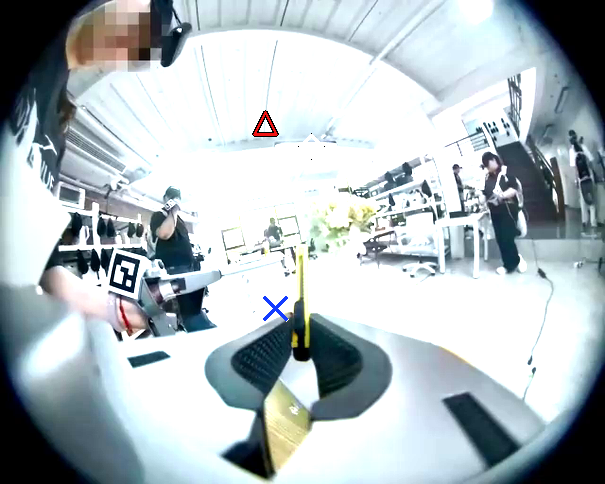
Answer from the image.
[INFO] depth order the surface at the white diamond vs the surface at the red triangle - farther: The surface at the white diamond
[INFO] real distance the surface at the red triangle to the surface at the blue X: 2.75 meters
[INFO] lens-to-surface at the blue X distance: 0.50 meters
